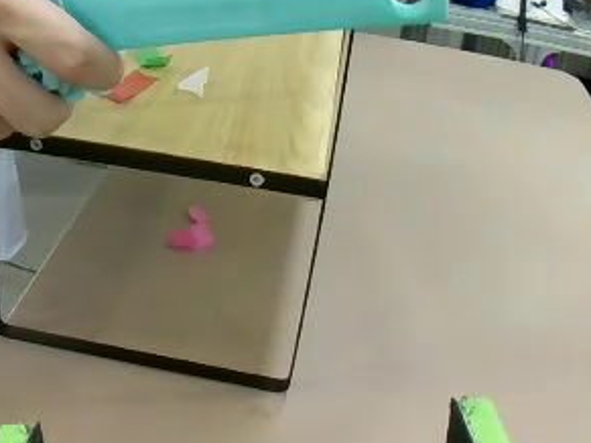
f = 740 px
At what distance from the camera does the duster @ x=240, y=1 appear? It's roughly 25.1 centimetres from the lens.
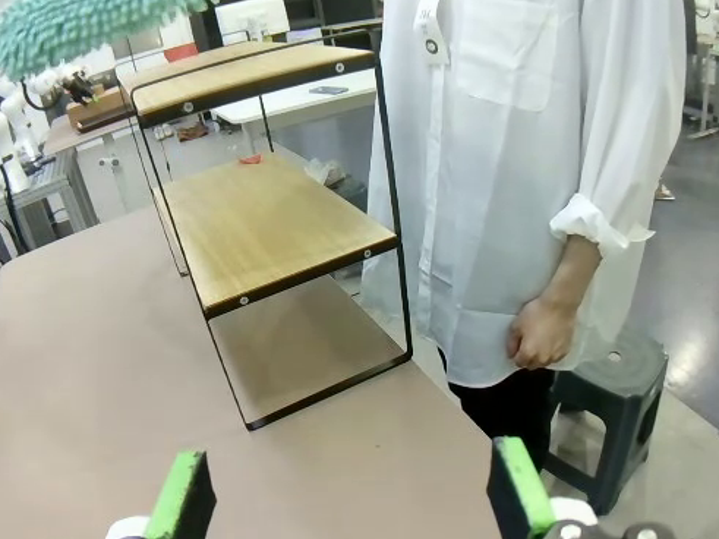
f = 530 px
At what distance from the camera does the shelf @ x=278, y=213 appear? It's roughly 61.4 centimetres from the lens.
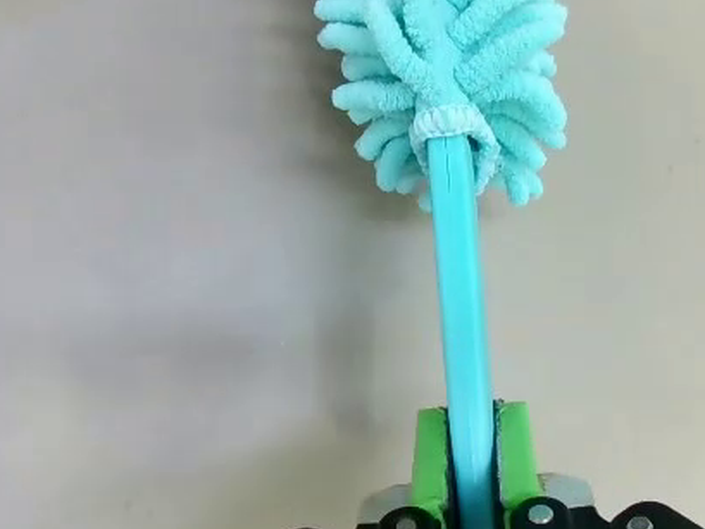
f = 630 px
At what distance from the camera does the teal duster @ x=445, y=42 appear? It's roughly 13.2 centimetres from the lens.
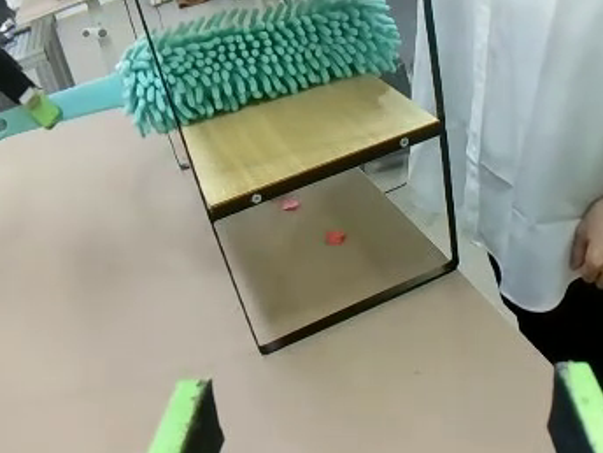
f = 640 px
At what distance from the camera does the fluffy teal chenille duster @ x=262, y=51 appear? It's roughly 60.6 centimetres from the lens.
